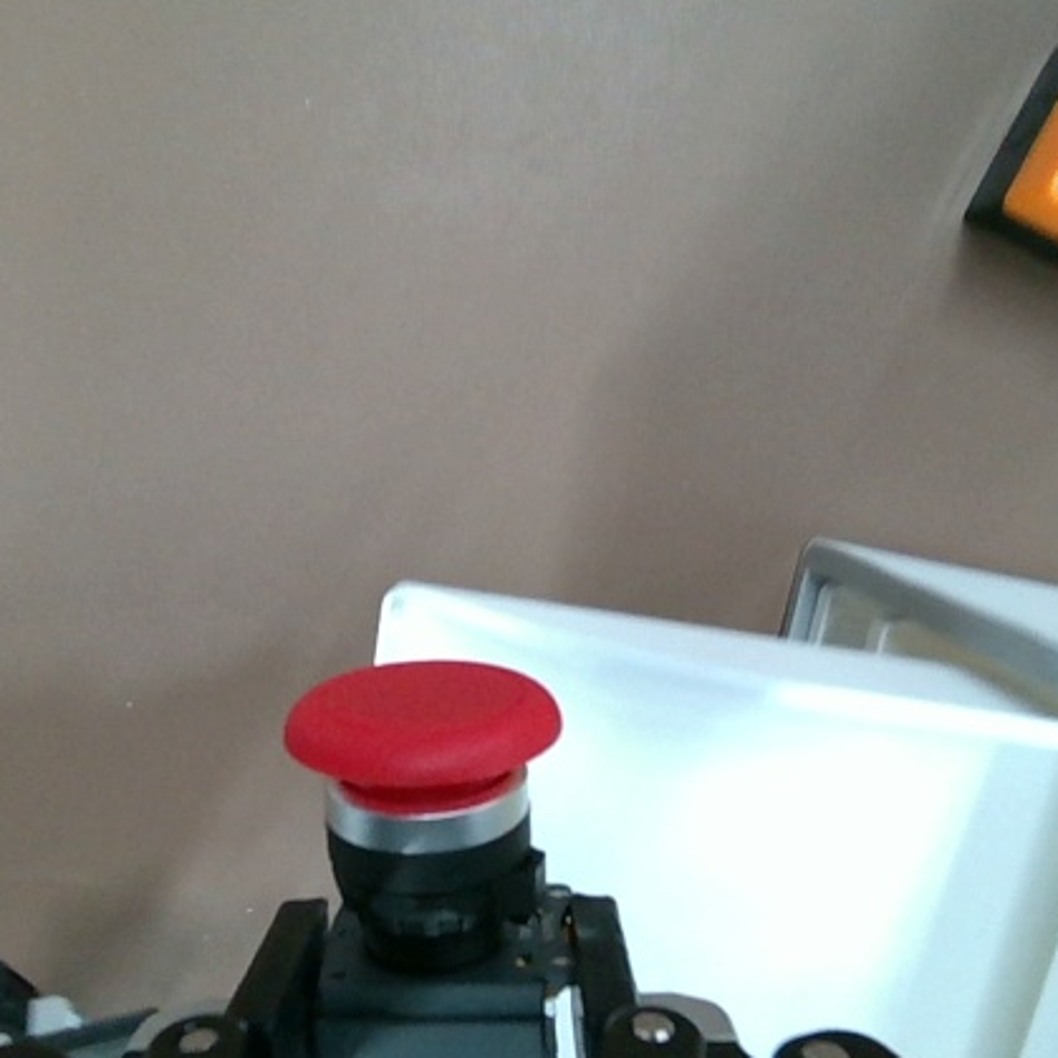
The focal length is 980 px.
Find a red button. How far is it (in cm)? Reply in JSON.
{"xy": [417, 738], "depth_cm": 13.3}
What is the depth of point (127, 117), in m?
0.372
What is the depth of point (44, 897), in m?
0.446
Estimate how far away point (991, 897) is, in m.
0.263
